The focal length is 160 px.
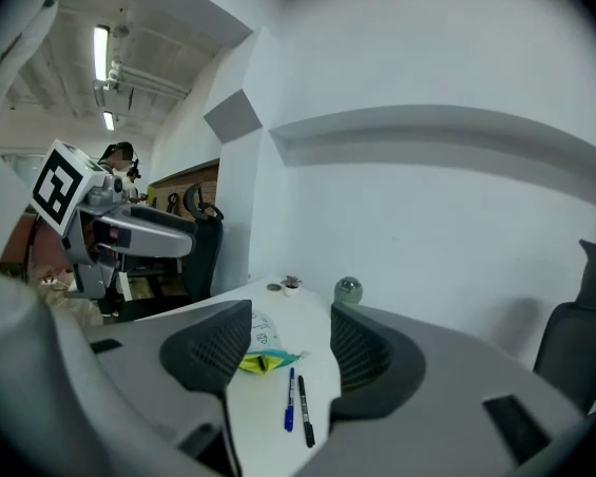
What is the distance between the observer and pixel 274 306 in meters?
0.553

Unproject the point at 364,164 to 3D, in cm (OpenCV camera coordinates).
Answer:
(27.4, -30.0, 58.2)

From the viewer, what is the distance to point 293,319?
0.497m

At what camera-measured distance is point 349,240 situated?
25.90 inches

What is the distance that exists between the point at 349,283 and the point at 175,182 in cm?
293.2

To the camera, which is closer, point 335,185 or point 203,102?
point 335,185

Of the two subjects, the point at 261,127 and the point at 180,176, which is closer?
the point at 261,127

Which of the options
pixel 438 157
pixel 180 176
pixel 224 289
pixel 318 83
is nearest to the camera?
pixel 438 157

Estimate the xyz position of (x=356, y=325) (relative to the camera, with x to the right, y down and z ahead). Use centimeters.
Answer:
(2.8, 4.3, 7.1)

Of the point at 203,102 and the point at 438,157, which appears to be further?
the point at 203,102

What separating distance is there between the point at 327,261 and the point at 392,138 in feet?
1.933

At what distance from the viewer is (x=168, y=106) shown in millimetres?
2225

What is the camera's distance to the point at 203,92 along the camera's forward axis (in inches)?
51.85

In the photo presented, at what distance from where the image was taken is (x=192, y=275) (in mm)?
702

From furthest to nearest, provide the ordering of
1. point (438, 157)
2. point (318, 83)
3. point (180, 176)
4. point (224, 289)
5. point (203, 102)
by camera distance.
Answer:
point (180, 176)
point (203, 102)
point (224, 289)
point (318, 83)
point (438, 157)

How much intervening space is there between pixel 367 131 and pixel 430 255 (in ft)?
1.801

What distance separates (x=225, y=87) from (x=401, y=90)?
822 millimetres

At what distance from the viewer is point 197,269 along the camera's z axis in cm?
66.5

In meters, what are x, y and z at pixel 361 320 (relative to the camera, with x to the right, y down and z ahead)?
(0.030, 0.039, 0.070)

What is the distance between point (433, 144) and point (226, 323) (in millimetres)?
739

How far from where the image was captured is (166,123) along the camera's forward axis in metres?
2.490

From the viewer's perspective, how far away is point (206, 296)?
2.004 feet

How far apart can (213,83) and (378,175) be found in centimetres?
111.5
